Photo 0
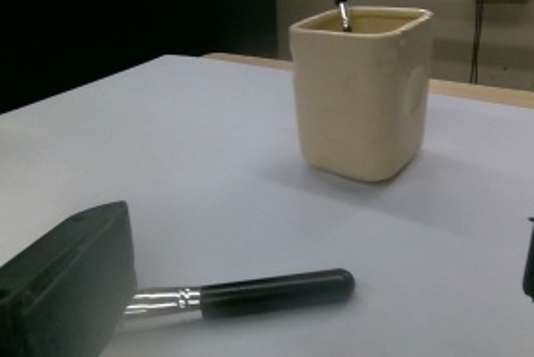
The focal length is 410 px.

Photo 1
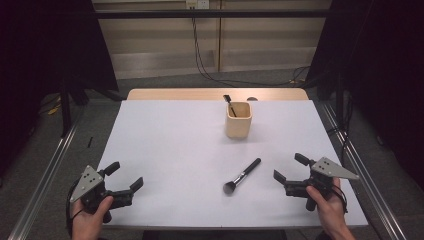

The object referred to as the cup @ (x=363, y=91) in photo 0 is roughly 13.4 cm long.
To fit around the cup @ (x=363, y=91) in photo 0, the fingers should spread 9.3 cm.
